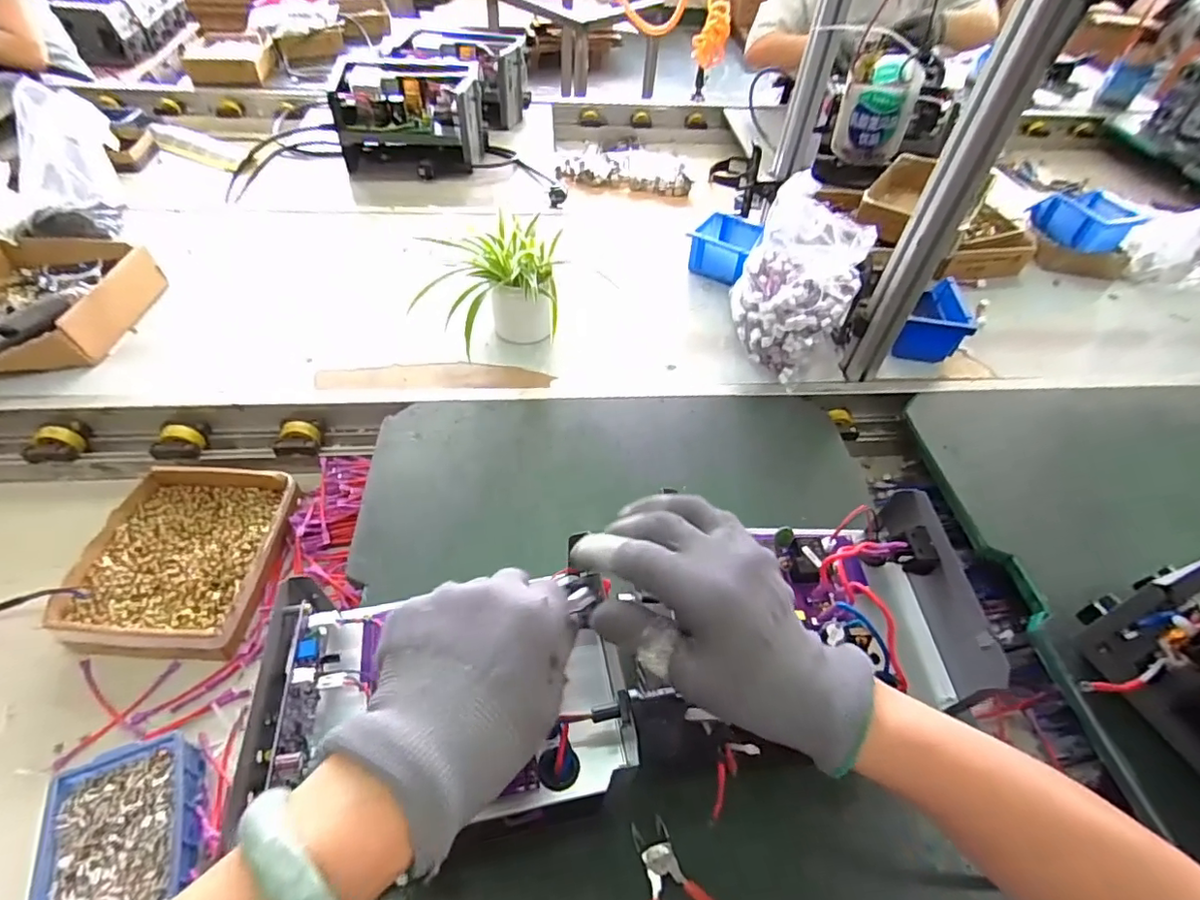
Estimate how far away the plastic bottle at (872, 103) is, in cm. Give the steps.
Edge pixels: (894, 52), (858, 165)
Actual span ≈ 11.1 cm
Span in pixels = √((894 − 858)² + (165 − 52)²) = 119 px
Focal length ≈ 560 px
Depth = focal length × actual span ÷ span in pixels = 560 × 11.1 ÷ 119 = 52.2 cm
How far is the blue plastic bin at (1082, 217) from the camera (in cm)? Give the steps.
Edge pixels: (1029, 219), (1150, 219)
Actual span ≈ 22.3 cm
Span in pixels = 1150 − 1029 = 121 px
Depth = focal length × actual span ÷ span in pixels = 560 × 22.3 ÷ 121 = 103.2 cm
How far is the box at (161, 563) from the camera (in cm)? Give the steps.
Edge pixels: (44, 626), (296, 483)
Actual span ≈ 33.5 cm
Span in pixels = √((296 − 44)² + (626 − 483)²) = 290 px
Depth = focal length × actual span ÷ span in pixels = 560 × 33.5 ÷ 290 = 64.7 cm
